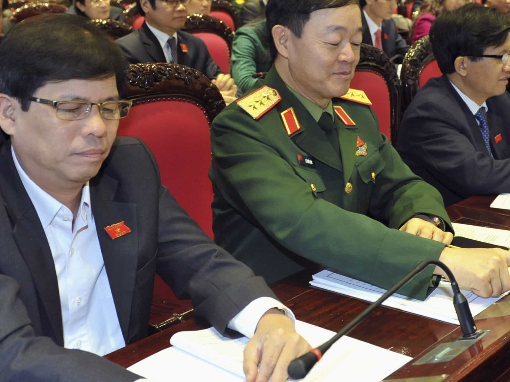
Question: Which one is more in the foreground, the man in green jacket @ (330, 163) or the white dress shirt @ (101, 306)? Reply in plain English.
Answer: Looking at the man in green jacket @ (330, 163) and the white dress shirt @ (101, 306), the camera sits closer to the white dress shirt.

Question: The white dress shirt @ (101, 306) and the gooseneck microphone @ (458, 303): distance (meters)? Reply in plain English.
Answer: Measured point to point, the white dress shirt @ (101, 306) and the gooseneck microphone @ (458, 303) are 0.56 m apart.

Question: How far apart, point to point, are the man in green jacket @ (330, 163) and the eyeglasses @ (86, 108) (meters)? Reply in plain English.
Answer: The direct distance between the man in green jacket @ (330, 163) and the eyeglasses @ (86, 108) works out to 0.57 m.

